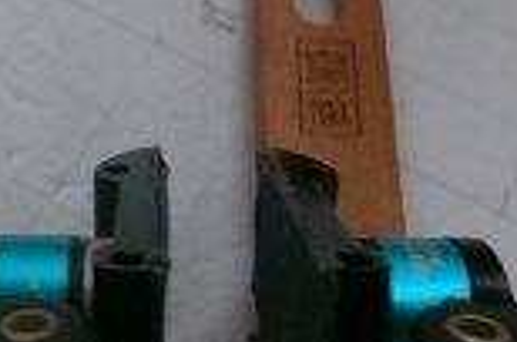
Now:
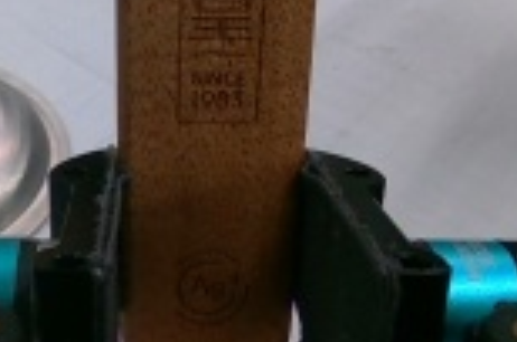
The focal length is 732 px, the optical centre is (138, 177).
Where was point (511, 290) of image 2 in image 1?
on the gripper
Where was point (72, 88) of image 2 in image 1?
out of view
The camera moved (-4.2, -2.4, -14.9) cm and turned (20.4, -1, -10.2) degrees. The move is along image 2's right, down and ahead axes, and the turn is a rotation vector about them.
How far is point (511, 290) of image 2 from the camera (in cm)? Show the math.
Match in image 1: it moves with the camera, so can't triangulate
Depth ≈ 7.6 cm
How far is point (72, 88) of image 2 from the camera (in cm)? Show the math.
Match in image 1: out of view, so can't triangulate
Depth ≈ 37.5 cm
